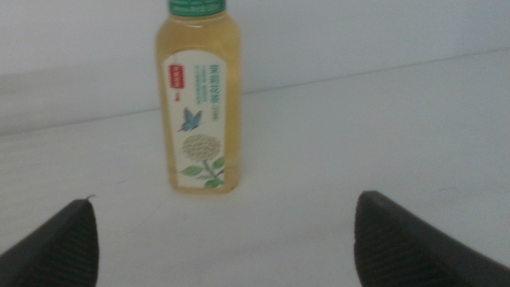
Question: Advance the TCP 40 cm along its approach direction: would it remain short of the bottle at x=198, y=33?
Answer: No.

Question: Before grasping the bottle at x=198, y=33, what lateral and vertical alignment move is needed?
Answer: Left 1.2 cm and up 2.6 cm.

